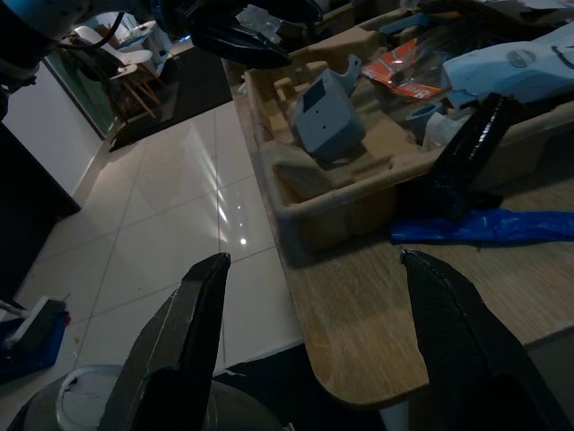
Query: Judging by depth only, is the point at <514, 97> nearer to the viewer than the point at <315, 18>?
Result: yes
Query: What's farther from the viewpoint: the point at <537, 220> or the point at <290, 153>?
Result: the point at <290, 153>
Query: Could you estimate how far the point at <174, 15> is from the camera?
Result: 10.4in
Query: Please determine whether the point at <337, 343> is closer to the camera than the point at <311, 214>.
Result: yes
